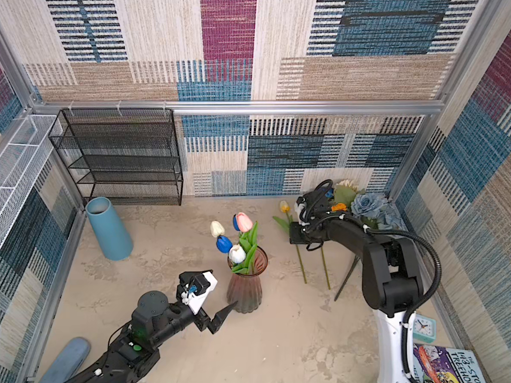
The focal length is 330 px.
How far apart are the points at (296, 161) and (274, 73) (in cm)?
34.4
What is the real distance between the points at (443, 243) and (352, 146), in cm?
42.7
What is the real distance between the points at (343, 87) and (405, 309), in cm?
66.4
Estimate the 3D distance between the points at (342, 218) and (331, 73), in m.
0.440
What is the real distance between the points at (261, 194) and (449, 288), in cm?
68.8
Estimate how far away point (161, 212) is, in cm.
120.5
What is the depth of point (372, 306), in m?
0.640
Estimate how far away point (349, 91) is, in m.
0.969
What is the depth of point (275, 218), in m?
1.164
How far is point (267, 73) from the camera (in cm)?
91.8
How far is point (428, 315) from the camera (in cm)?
92.6
